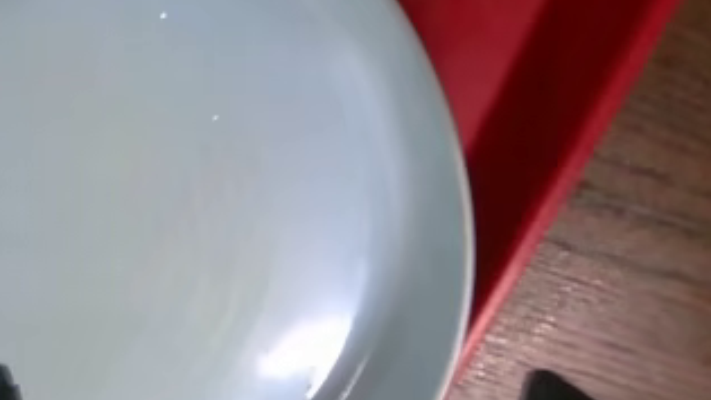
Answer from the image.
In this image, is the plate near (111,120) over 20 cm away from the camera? no
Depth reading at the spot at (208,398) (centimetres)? 15.9
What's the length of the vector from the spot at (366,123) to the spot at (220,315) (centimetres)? 5.2
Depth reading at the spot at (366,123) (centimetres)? 13.6
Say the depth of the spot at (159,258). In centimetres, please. 14.8
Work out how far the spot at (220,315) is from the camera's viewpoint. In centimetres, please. 15.3
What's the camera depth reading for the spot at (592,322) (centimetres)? 17.0
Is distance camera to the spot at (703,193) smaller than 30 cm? yes
